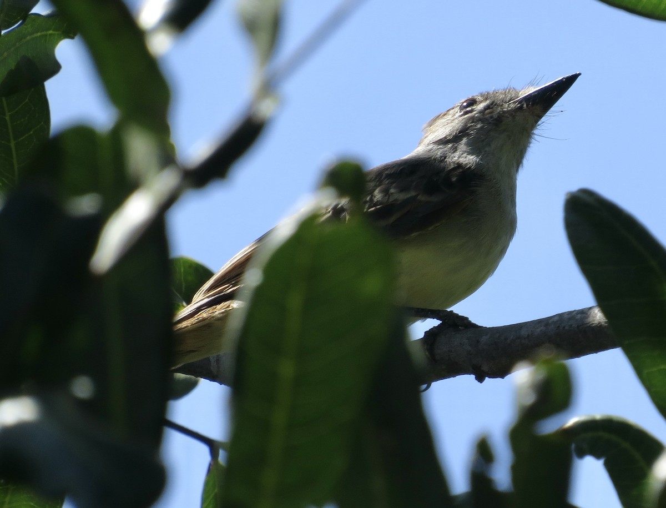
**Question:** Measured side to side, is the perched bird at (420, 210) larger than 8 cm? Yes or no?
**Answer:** no

